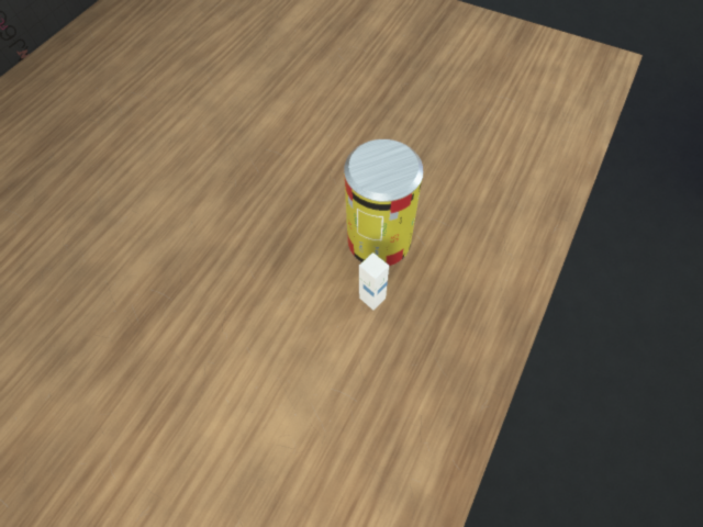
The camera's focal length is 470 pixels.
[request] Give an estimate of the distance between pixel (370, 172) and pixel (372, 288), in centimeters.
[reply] roughly 10 cm
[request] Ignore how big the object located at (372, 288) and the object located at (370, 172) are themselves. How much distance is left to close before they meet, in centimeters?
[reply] roughly 2 cm
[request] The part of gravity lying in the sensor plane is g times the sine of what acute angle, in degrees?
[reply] roughly 29 degrees
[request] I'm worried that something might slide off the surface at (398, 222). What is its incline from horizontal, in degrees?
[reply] roughly 90 degrees
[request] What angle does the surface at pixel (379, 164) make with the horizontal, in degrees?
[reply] roughly 0 degrees
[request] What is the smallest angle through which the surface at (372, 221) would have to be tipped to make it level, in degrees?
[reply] roughly 90 degrees
